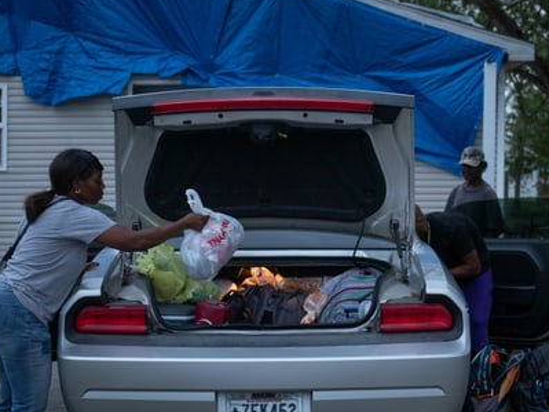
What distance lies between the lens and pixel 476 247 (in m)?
6.23

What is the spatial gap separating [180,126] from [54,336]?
122cm

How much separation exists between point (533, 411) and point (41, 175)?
7.98 metres

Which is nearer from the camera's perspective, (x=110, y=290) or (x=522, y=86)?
(x=110, y=290)

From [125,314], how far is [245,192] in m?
1.34

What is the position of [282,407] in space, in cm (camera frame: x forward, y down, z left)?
(453, 89, -4)

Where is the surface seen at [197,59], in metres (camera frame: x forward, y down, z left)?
(12.02, -1.70, 0.90)

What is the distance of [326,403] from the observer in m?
4.48

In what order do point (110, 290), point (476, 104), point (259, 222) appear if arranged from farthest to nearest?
point (476, 104) → point (259, 222) → point (110, 290)

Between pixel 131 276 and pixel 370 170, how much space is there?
1.40 m

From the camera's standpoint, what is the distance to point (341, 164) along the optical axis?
556 cm

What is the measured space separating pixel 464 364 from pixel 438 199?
26.6ft

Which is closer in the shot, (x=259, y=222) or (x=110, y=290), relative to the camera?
(x=110, y=290)

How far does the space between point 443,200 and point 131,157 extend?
7.75 meters

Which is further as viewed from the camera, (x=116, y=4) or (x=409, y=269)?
(x=116, y=4)

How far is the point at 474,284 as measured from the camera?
628 centimetres

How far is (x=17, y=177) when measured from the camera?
499 inches

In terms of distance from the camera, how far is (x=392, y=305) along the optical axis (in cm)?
467

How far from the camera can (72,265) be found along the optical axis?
4.70 meters

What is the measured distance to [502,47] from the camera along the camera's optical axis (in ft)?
39.3

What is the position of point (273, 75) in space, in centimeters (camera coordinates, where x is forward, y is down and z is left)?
(1200, -152, 2)

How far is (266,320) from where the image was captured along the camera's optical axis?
5422mm

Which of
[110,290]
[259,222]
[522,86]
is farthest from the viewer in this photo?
[522,86]
